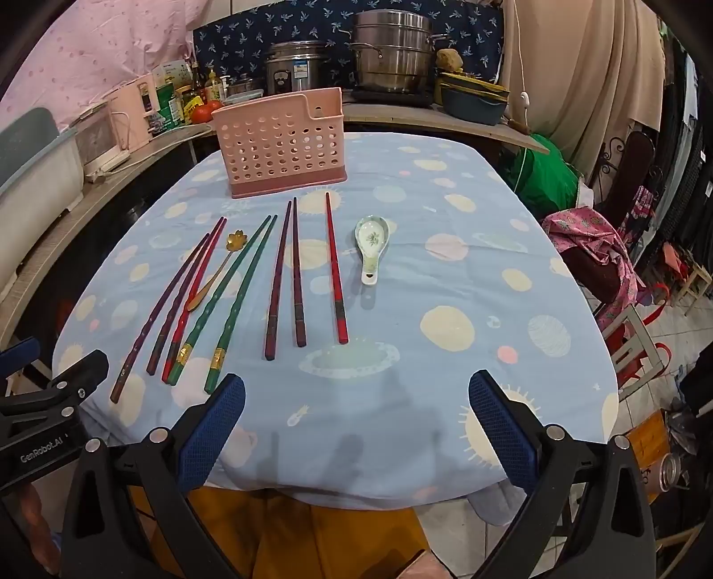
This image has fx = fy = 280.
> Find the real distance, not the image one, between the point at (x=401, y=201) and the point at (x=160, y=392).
Close to 35.5 cm.
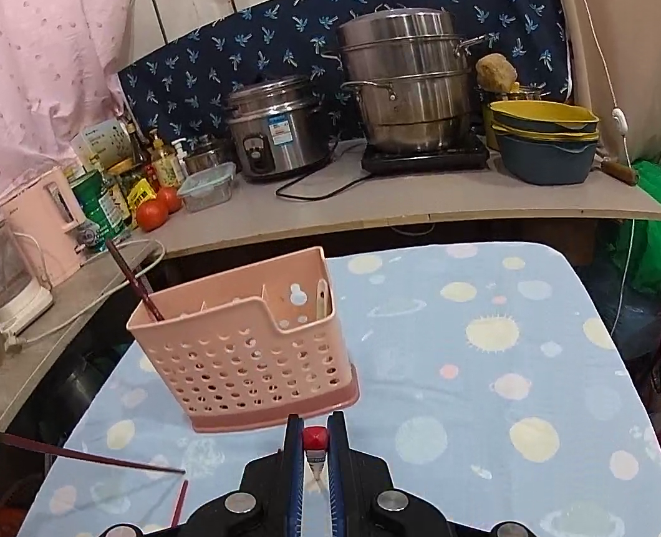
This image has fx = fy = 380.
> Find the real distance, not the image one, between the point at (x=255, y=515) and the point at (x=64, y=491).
Close to 44.5 cm.
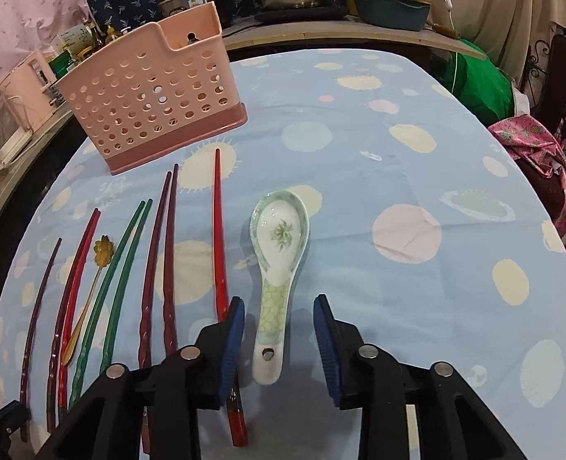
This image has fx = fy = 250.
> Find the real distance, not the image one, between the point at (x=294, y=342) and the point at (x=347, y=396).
Close to 7.0 cm.
